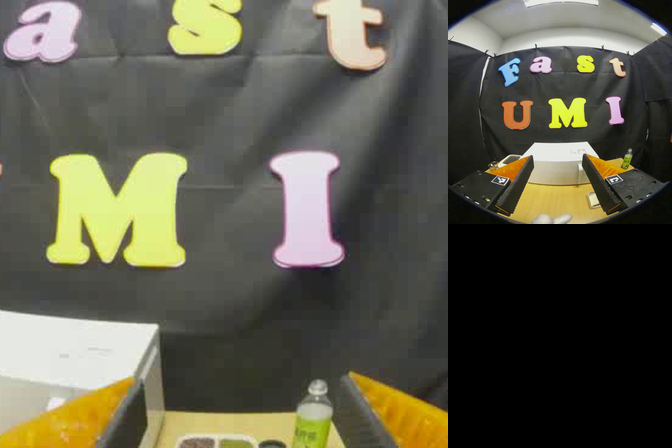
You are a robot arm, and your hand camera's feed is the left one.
Between the point at x=410, y=224 and the microwave at x=43, y=376, the one more in the foreground is the microwave at x=43, y=376.
From the viewpoint of this photo, the point at x=222, y=287 is 915mm away.
Seen from the camera, the point at x=155, y=295 lies at a depth of 922mm.
The real-world distance between the microwave at x=43, y=376 and the point at x=376, y=349 is approximately 783mm.
The camera is separated from the point at x=326, y=242 by 908mm.
The range from the camera to the point at x=126, y=220 is 927mm.
In camera coordinates, the point at x=139, y=318 has a depth of 919mm.
